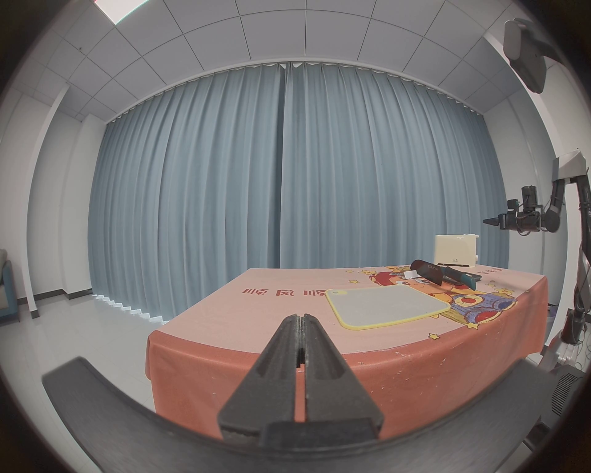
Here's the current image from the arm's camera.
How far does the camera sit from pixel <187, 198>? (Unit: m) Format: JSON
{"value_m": 1.27}
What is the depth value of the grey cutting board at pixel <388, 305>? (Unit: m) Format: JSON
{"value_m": 0.30}
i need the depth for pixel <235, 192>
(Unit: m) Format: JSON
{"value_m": 1.26}
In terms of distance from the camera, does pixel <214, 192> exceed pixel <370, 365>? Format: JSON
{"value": true}
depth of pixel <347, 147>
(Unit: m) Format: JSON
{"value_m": 1.22}
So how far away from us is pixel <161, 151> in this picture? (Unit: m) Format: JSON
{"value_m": 1.28}
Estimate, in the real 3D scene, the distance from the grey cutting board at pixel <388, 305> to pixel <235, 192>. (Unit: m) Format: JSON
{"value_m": 1.29}
